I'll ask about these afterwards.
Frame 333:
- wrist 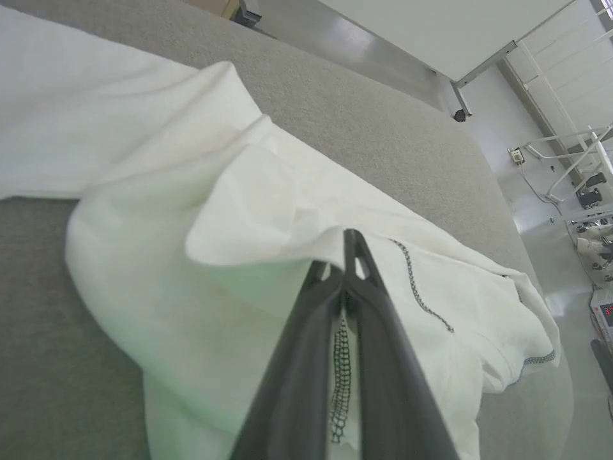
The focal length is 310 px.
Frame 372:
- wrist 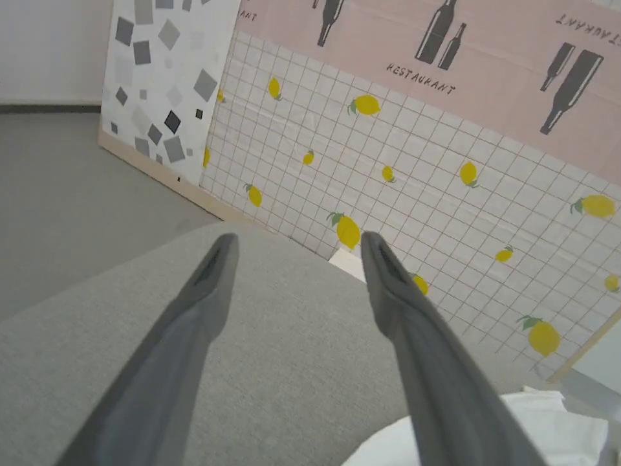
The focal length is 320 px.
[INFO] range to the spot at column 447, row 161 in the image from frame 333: 38.8 cm
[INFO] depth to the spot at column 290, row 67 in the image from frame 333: 25.2 cm
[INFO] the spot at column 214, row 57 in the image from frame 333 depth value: 20.2 cm
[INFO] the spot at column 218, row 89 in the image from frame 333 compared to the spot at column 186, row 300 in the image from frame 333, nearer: The spot at column 186, row 300 in the image from frame 333
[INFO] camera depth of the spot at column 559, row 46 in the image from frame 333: 225.6 cm
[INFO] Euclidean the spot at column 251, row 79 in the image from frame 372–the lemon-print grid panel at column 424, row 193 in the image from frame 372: 60.7 cm
